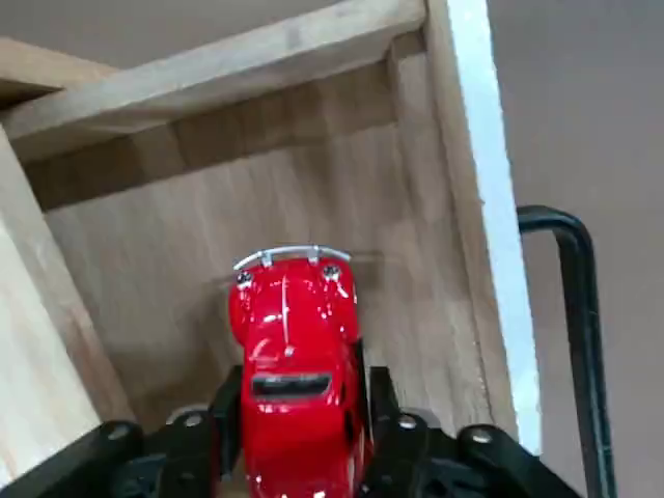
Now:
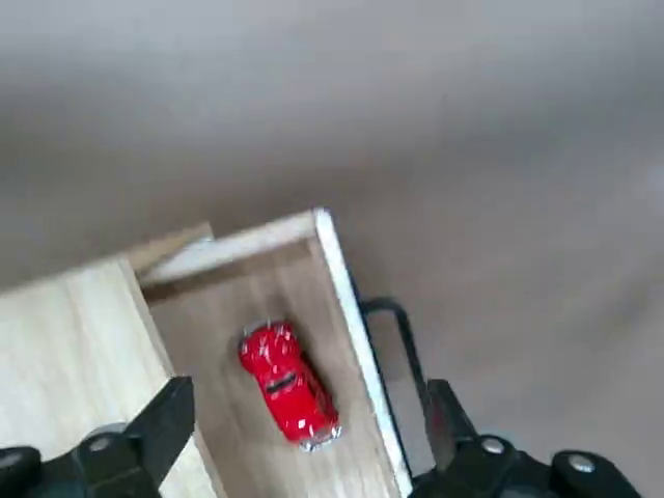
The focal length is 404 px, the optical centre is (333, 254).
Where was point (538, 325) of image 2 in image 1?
out of view
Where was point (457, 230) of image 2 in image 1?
[638, 111]
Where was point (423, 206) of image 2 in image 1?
[585, 65]
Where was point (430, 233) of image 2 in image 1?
[588, 114]
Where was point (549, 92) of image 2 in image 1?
out of view
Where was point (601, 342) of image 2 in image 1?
out of view
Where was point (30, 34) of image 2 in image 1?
out of view
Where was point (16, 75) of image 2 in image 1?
out of view
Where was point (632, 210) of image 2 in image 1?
out of view
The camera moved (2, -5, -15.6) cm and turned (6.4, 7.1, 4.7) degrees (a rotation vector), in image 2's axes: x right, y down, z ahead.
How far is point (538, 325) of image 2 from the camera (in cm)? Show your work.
Match in image 1: out of view, so can't triangulate
Depth by eye ≈ 47.2 cm
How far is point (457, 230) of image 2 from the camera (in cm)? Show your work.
Match in image 1: (638, 111)
Lens distortion: small
With the camera's turn undone = (638, 111) rotated by (-6.4, -7.1, -4.7) degrees = (548, 149)
Disparity in x = 548 - 457 = 91 px
Pixels from centre = 548 - 333 = 215 px
Depth = (focal length · move right - pixels from centre · move ahead) / disparity = (404 · 2 - 215 · (-15.6)) / 91 = (808 - (-3354)) / 91 = 4162 / 91 = 45.7 cm
